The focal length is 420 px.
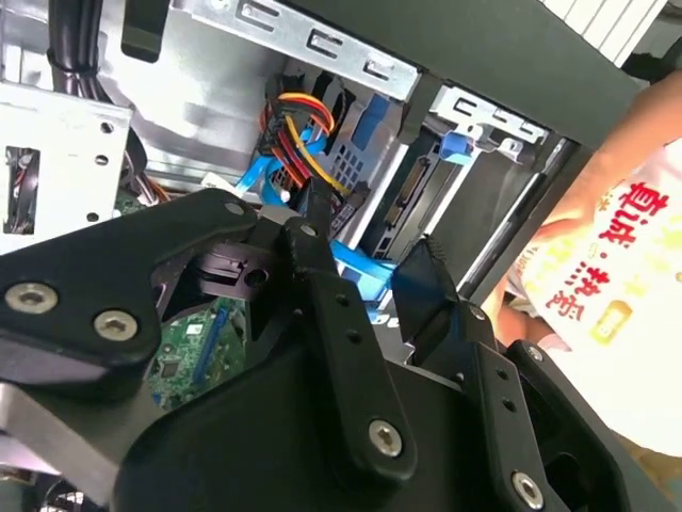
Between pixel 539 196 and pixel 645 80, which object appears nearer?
pixel 539 196

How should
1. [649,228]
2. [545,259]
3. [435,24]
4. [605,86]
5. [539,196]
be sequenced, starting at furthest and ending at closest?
[545,259] > [649,228] > [539,196] > [605,86] > [435,24]

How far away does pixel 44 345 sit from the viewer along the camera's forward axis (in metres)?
0.056

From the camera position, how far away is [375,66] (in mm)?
138

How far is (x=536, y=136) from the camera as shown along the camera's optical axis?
7.90 inches

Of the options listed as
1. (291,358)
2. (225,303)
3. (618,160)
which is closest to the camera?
(291,358)

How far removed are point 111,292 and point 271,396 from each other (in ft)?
0.101

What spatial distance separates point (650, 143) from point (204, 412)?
2.178ft

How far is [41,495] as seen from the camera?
314mm

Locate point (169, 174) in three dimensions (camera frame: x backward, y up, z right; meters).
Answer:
(-0.306, 0.058, -0.123)

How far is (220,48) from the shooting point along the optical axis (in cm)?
26.9

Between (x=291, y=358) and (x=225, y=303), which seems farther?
(x=225, y=303)

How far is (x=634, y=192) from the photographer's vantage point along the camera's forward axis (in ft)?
2.035

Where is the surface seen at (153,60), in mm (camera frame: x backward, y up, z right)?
(-107, 49, -47)

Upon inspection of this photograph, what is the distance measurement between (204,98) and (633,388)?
737 millimetres

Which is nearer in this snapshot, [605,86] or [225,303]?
[605,86]

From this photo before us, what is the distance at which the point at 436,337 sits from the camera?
123 mm

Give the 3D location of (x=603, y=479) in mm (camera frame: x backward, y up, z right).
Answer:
(-84, -45, 53)

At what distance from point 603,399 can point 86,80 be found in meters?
0.819

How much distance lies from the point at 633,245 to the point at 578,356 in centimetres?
20.4

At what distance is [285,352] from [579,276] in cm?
70.5

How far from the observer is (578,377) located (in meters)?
0.712

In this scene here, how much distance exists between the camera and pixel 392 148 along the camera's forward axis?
19.8 cm
